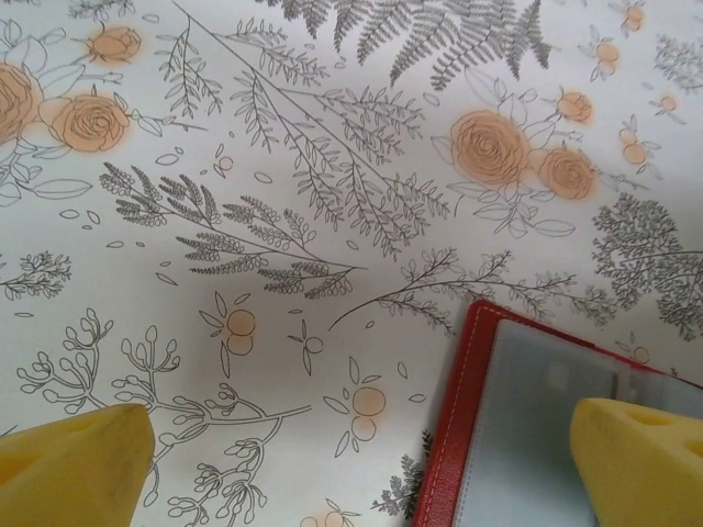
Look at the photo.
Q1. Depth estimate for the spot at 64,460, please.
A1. Roughly 6.8 cm.

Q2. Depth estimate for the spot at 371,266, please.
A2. Roughly 18.0 cm.

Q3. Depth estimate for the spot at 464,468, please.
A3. Roughly 16.0 cm.

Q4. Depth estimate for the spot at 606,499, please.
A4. Roughly 8.3 cm.

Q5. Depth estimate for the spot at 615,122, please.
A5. Roughly 22.1 cm.

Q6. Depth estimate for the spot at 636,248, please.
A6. Roughly 20.4 cm.

